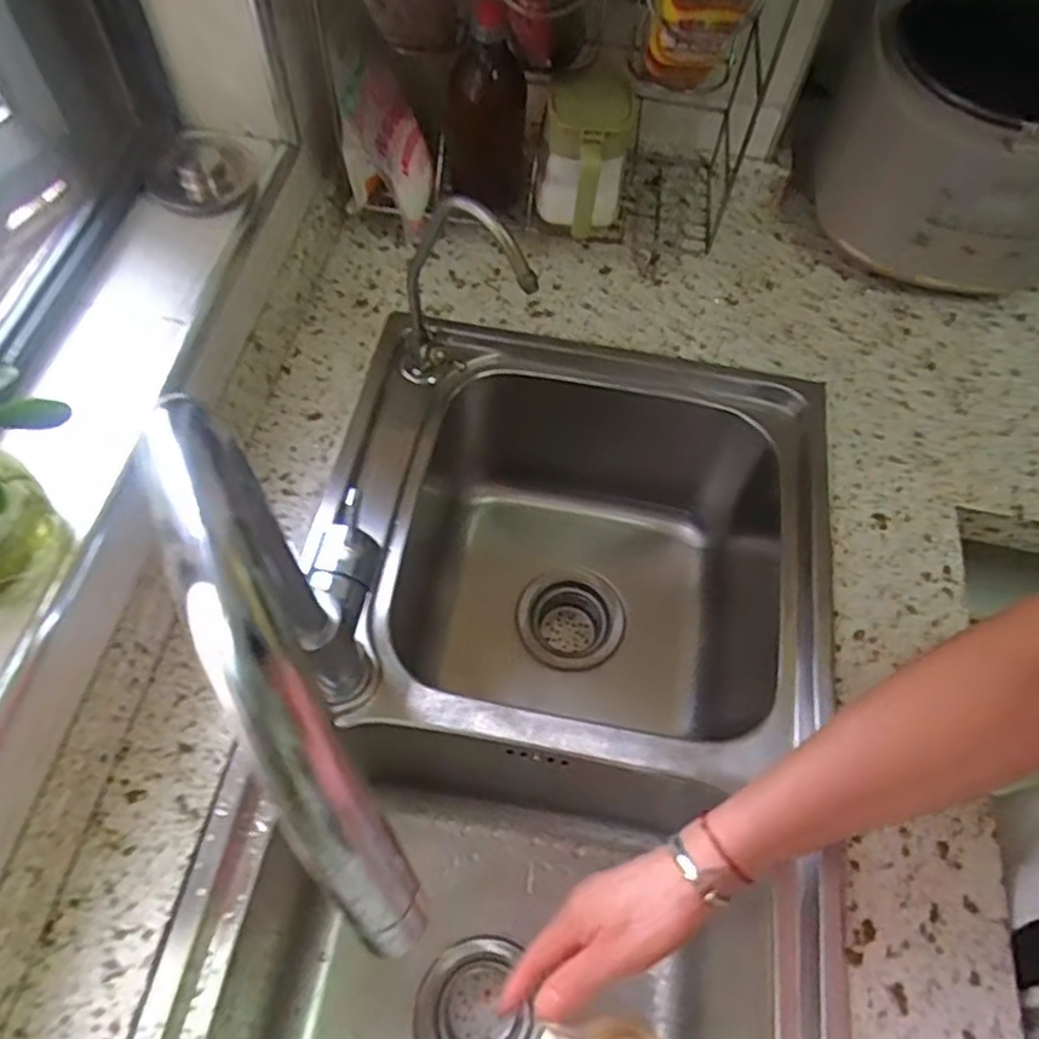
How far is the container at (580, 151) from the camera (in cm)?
66.0
